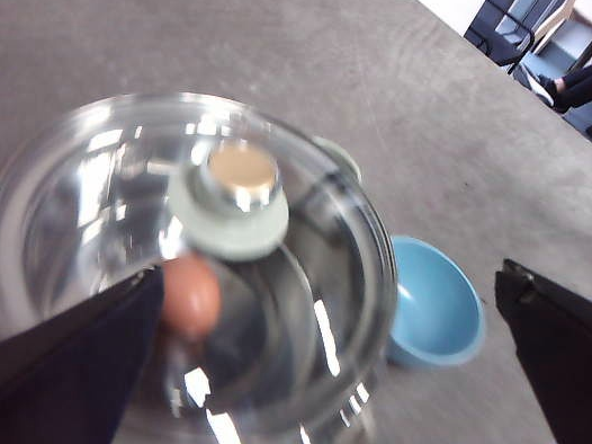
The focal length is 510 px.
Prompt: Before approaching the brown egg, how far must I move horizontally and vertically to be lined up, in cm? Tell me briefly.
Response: You'd go 8.8 cm left and 11.6 cm down.

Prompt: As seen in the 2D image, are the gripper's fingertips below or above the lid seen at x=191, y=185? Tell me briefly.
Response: The gripper's fingertips appear below the lid seen at x=191, y=185 in the 2D image.

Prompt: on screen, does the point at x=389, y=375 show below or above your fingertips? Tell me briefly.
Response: The point at x=389, y=375 appears below the fingertips in the photo.

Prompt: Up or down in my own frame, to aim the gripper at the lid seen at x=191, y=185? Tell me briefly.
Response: It's down.

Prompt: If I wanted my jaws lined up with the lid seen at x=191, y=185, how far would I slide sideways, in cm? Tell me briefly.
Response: 7.8 cm left, approximately.

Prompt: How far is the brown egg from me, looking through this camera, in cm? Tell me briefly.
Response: It's 32.4 cm away.

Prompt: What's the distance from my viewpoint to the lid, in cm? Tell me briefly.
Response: Depth: 28.7 cm.

